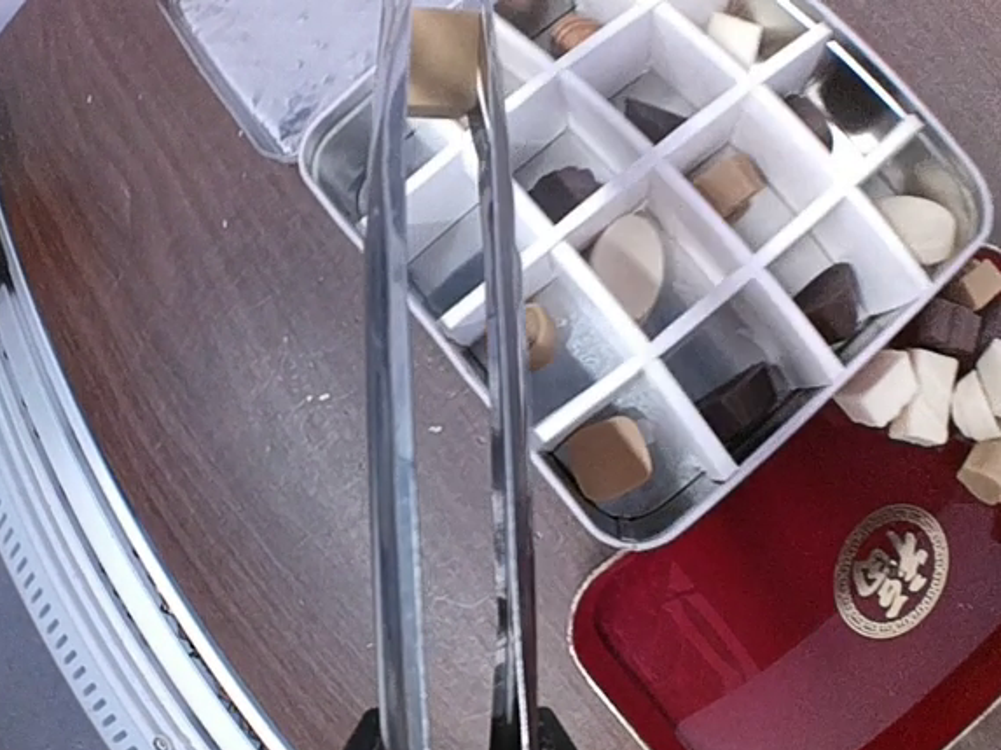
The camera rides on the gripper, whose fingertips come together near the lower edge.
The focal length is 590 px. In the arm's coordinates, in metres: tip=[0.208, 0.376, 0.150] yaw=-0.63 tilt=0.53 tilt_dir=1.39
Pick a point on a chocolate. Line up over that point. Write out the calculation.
Chocolate: pixel (828, 301)
Where the gripper would land: (460, 732)
Gap right in the image ~ 0.103 m
Gap up in the image ~ 0.093 m
Image right, in the arm's axes = (cos(yaw), sin(yaw)) = (cos(-0.63), sin(-0.63)) = (0.808, -0.589)
Image up, in the arm's axes = (-sin(yaw), cos(yaw)) = (0.589, 0.808)
Move = gap right * image right + gap up * image up = 0.103 * (0.808, -0.589) + 0.093 * (0.589, 0.808) = (0.138, 0.014) m
Target = tip + move = (0.208, 0.376) + (0.138, 0.014) = (0.346, 0.390) m
Length of the move = sqrt(0.138**2 + 0.014**2) = 0.139 m
Lined up before moving (within 0.02 m)? 0.139 >= 0.02, so no
